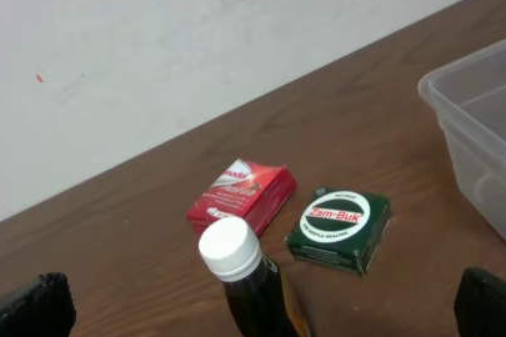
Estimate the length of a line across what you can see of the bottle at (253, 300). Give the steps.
Actual span ≈ 3.5 cm
Opposite edges: (231, 312), (286, 283)
Apparent span = √((286 − 231)² + (312 − 283)²) = 62 px
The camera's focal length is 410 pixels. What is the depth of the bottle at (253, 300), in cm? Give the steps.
Depth = focal length × actual span ÷ apparent span = 410 × 3.5 ÷ 62 = 23.1 cm
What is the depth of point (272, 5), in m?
0.586
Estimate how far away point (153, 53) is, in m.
0.591
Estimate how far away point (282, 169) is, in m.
0.394
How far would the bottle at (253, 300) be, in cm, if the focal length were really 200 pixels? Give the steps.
Depth = focal length × actual span ÷ apparent span = 200 × 3.5 ÷ 62 = 11.3 cm
